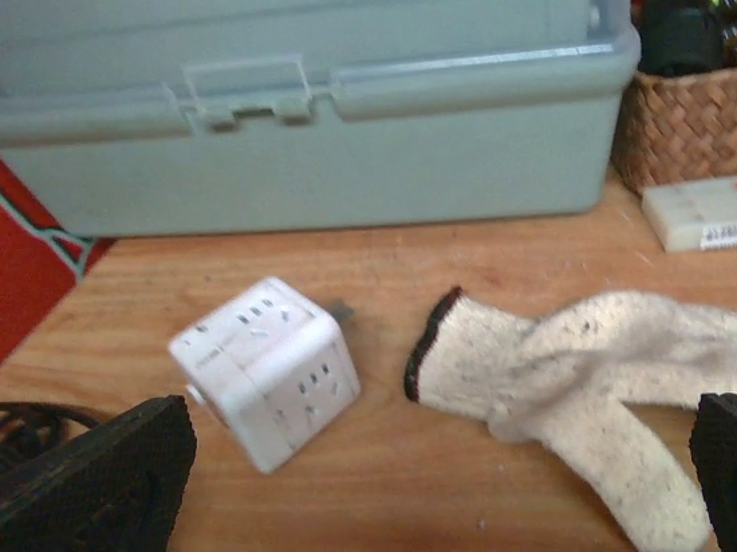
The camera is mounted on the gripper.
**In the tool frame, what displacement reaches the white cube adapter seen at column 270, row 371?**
left 6.9 cm, then down 6.8 cm, then forward 9.4 cm

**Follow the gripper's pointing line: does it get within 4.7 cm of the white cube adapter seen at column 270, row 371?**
no

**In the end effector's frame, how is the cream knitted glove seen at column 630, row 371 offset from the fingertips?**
right 7.3 cm, then down 6.4 cm, then forward 9.0 cm

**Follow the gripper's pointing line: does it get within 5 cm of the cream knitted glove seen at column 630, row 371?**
no

